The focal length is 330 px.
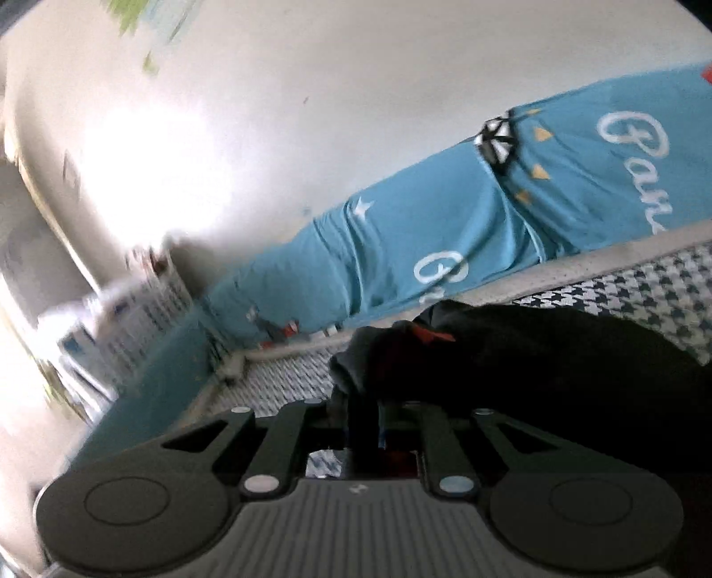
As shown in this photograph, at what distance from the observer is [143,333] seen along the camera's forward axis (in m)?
0.69

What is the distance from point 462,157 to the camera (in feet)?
1.13

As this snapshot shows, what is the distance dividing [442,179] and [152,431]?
2.321 ft

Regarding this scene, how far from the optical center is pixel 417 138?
0.43m

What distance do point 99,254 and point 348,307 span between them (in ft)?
4.04

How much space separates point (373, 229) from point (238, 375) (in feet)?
1.30

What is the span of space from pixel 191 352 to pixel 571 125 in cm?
80.3

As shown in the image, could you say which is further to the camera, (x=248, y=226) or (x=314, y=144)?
(x=248, y=226)

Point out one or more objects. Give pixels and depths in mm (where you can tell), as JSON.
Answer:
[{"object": "black garment", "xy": [556, 355]}, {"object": "pale wall", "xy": [289, 111], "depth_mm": 473}]

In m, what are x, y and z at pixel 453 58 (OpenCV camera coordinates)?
(0.127, -0.333, 0.335)

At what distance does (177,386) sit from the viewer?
0.65m

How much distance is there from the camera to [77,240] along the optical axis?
44.03 inches

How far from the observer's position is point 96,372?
57.9 cm

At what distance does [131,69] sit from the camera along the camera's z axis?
50.8cm

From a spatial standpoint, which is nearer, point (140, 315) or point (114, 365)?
point (114, 365)

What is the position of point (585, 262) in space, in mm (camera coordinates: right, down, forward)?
(244, -50, 294)

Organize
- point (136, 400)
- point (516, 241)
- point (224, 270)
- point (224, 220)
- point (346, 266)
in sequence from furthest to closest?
point (224, 270) > point (224, 220) > point (136, 400) > point (346, 266) > point (516, 241)

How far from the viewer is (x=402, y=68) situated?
0.37 meters
